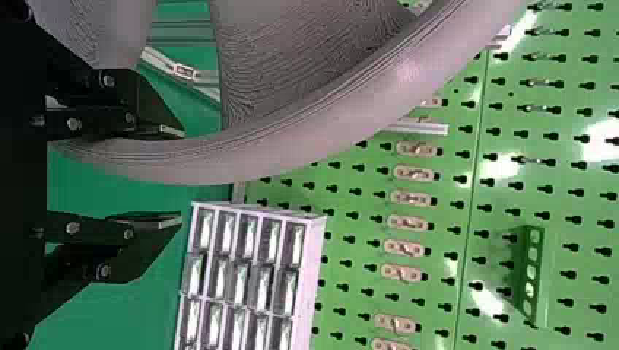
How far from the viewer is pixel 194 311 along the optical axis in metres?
0.540

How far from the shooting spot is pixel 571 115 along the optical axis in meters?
0.569

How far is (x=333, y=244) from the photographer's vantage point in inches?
25.30

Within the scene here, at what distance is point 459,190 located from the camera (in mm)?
600

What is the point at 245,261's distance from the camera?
0.524 metres

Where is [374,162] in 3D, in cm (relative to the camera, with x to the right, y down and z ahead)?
(12.8, -3.1, 63.7)

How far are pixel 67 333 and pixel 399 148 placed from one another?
0.582m

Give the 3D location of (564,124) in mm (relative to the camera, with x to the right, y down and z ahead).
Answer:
(464, -98, 571)

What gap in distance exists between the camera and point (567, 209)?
561mm

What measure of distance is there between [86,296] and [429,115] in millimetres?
622

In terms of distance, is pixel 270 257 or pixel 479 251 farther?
pixel 479 251

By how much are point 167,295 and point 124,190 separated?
0.210 m

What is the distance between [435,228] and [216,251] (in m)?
0.407

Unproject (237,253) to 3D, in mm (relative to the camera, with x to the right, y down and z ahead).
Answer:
(-125, 127, 534)

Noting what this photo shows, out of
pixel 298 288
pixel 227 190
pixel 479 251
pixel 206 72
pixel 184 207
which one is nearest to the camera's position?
pixel 206 72

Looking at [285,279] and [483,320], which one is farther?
[483,320]

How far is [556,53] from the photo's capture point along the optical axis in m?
0.580

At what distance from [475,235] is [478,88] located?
11.14 inches

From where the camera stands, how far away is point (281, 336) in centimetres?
50.2

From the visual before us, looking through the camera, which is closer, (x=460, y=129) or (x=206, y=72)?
(x=206, y=72)

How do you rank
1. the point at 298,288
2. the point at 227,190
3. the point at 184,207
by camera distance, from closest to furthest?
the point at 298,288 → the point at 184,207 → the point at 227,190

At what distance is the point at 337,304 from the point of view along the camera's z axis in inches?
24.92

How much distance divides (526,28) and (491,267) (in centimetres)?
45.9
